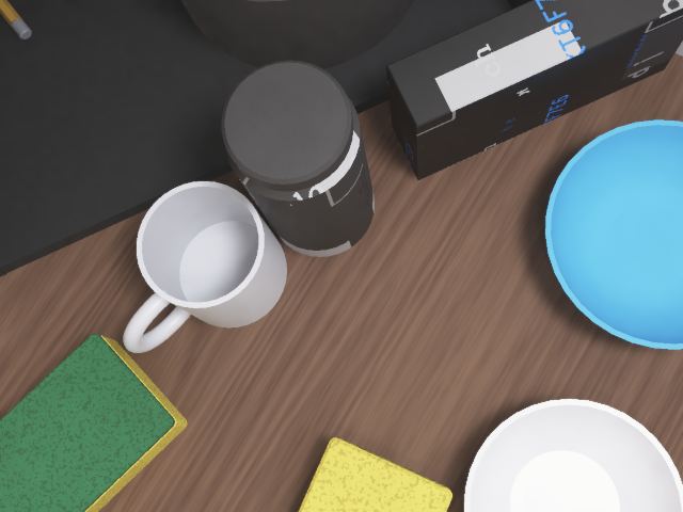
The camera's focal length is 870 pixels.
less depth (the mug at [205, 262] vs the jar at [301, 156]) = the jar
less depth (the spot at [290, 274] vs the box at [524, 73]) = the box at [524, 73]
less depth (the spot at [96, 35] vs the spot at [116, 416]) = the spot at [116, 416]
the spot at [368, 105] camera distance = 22 in
